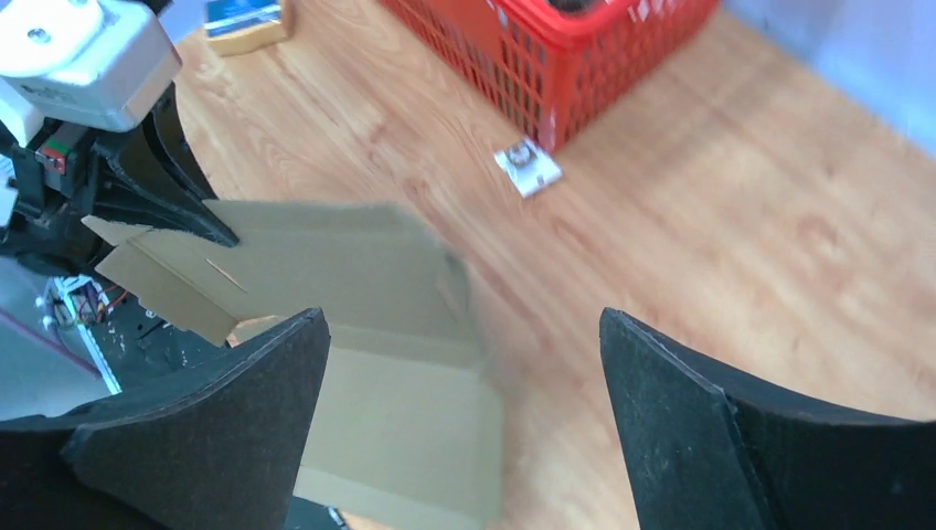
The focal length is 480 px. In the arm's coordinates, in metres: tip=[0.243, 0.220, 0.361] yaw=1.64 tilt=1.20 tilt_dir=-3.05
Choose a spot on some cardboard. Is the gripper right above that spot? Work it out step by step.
Cardboard: pixel (404, 444)
Where the gripper would land: (484, 390)
Gap right in the image ~ -0.074 m
Gap up in the image ~ -0.049 m
Image right, in the arm's axes = (cos(yaw), sin(yaw)) = (cos(1.64), sin(1.64)) = (-0.069, 0.998)
Image up, in the arm's axes = (-sin(yaw), cos(yaw)) = (-0.998, -0.069)
Move = gap right * image right + gap up * image up = -0.074 * (-0.069, 0.998) + (-0.049) * (-0.998, -0.069) = (0.054, -0.070) m
Target = tip + move = (0.243, 0.220) + (0.054, -0.070) = (0.297, 0.150) m
Distance to move = sqrt(0.054**2 + (-0.070)**2) = 0.088 m
Lined up (within 0.02 m)? 0.088 >= 0.02, so no
